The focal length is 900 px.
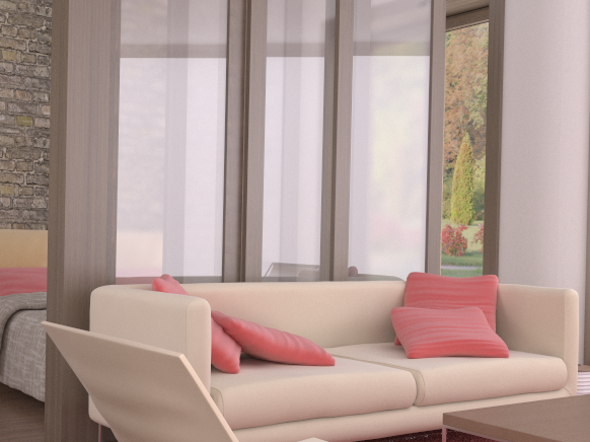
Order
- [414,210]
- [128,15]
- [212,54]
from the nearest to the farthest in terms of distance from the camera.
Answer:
[128,15]
[212,54]
[414,210]

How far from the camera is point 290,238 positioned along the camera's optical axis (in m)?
4.74

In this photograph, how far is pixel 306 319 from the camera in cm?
442

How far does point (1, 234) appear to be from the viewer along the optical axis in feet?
21.1

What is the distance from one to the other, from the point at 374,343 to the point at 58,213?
1764mm

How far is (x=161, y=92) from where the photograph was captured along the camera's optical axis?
4.34 metres

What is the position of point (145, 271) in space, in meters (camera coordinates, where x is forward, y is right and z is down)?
(4.29, -0.72, 0.24)

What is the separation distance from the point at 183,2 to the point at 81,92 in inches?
30.8

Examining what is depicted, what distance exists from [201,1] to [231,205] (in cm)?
102

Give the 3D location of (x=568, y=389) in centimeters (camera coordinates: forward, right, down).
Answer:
(438, 132, 82)

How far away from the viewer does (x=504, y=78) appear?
636cm

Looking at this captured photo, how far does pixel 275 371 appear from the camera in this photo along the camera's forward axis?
3.56 metres

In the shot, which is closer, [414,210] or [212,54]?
[212,54]

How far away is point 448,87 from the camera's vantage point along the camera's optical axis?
7.24 metres

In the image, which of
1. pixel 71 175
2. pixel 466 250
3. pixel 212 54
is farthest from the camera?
pixel 466 250

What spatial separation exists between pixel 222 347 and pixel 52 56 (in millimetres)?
1598

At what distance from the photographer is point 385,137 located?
508cm

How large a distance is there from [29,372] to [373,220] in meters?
2.06

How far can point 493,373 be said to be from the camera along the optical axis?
158 inches

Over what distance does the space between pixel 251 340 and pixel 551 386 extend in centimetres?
155

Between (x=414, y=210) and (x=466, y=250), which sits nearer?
(x=414, y=210)

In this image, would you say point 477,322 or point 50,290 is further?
point 477,322

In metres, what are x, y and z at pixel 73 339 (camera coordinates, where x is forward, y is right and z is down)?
(2.01, -0.50, 0.27)
